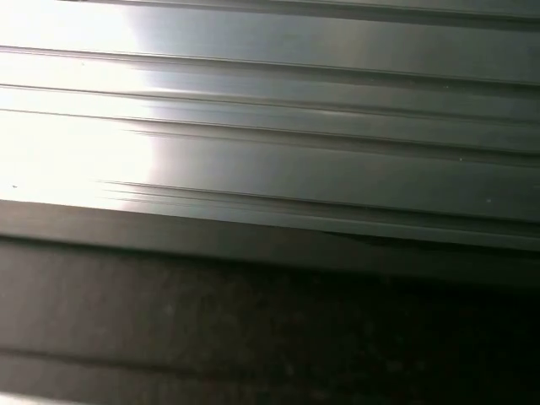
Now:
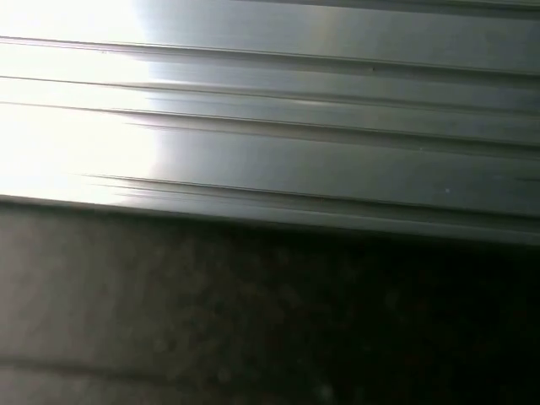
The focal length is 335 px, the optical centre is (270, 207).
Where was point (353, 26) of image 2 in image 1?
[396, 41]
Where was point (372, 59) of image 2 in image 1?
[415, 73]
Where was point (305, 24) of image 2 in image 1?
[350, 39]
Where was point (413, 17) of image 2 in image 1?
[455, 32]
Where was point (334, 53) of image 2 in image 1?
[378, 67]
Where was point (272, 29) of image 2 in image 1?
[318, 44]
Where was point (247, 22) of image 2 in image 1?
[293, 36]
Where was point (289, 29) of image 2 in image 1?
[334, 44]
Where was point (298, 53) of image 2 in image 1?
[342, 67]
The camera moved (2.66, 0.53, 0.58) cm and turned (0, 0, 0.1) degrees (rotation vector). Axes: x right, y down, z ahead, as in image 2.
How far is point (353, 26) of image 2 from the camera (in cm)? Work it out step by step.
Match in image 1: (396, 41)
Lens distortion: small
Without the rotation = (396, 41) rotated by (0, 0, -0.1) degrees = (396, 41)
Parallax in x = 396 - 353 = 43 px
Pixels from centre = 396 - 270 = 126 px
Depth = (focal length * move right - pixels from centre * move ahead) / parallax = (335 * 2.66 - 126 * 0.58) / 43 = (891.1 - 73.08) / 43 = 818.02 / 43 = 19.0 cm
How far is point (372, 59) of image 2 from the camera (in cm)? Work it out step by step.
Match in image 1: (415, 73)
Lens distortion: small
Without the rotation = (415, 73) rotated by (0, 0, -0.1) degrees = (415, 73)
Parallax in x = 415 - 372 = 43 px
Pixels from centre = 415 - 270 = 145 px
Depth = (focal length * move right - pixels from centre * move ahead) / parallax = (335 * 2.66 - 145 * 0.58) / 43 = (891.1 - 84.1) / 43 = 807 / 43 = 18.8 cm
